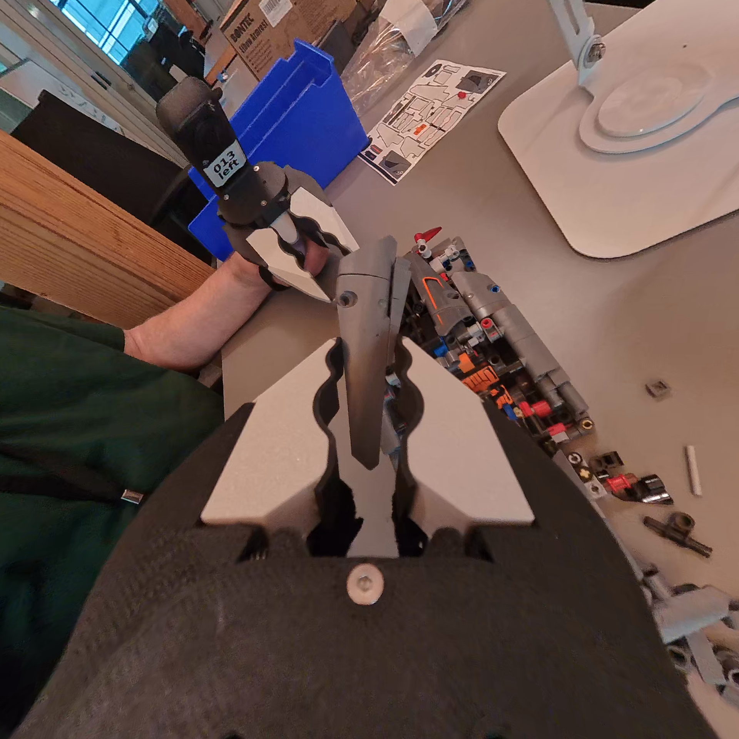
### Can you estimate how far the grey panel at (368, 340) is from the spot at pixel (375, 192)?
33.6 cm.

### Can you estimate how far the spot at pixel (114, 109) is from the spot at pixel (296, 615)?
553.2 cm.

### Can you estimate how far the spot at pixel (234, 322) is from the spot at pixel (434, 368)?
40.8 cm.

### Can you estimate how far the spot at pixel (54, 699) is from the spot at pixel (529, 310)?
26.7 cm.

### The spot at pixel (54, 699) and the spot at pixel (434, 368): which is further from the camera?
The spot at pixel (434, 368).

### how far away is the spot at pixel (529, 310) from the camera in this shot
23.4 cm.

